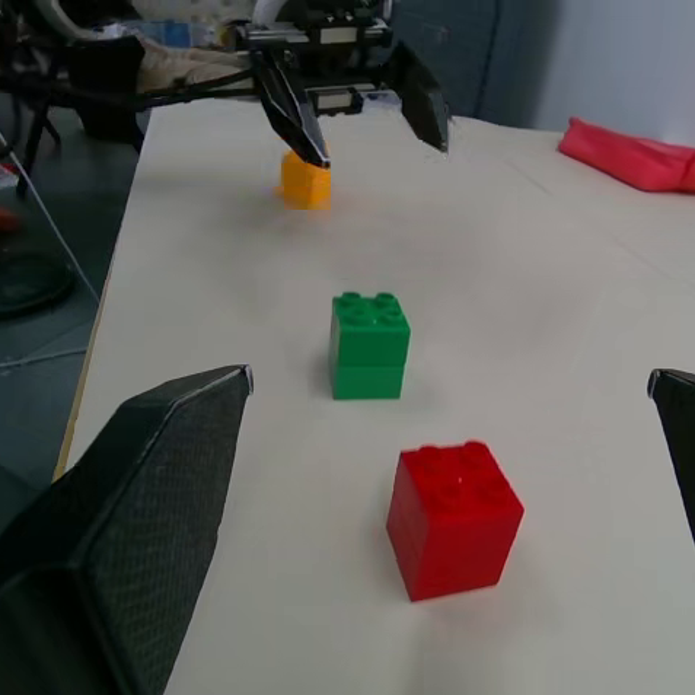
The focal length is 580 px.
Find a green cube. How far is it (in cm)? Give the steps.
Position in the image: (370, 334)
Edges: (332, 330), (410, 330)
Size in the image = 410 − 332 = 78 px
Physical size ≈ 3.1 cm
Depth = focal length × physical size / size in the image = 580 × 3.1 / 78 = 23.1 cm
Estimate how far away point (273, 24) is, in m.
0.302
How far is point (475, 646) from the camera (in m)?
0.167
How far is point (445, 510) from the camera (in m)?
0.158
